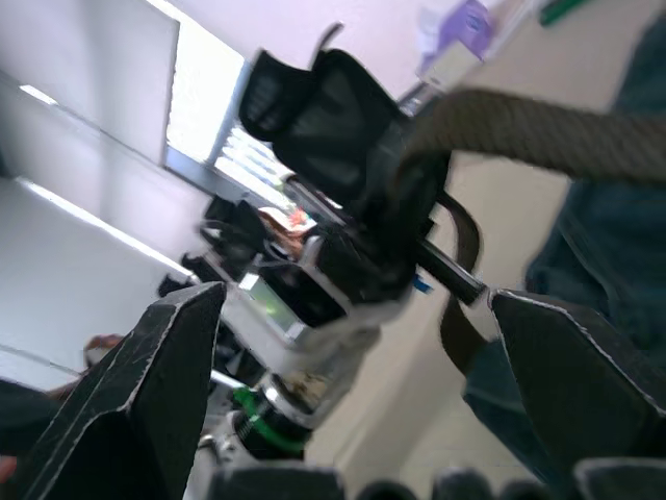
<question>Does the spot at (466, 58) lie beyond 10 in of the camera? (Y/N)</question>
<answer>Y.</answer>
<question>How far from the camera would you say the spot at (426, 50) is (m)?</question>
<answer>0.687 m.</answer>
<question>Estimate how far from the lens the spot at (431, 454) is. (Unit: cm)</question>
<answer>29.3 cm.</answer>
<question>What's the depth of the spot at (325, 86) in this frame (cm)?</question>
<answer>104.1 cm.</answer>
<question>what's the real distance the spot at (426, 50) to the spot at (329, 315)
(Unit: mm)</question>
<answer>646 mm.</answer>
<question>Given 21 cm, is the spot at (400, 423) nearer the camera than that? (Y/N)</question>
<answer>N.</answer>
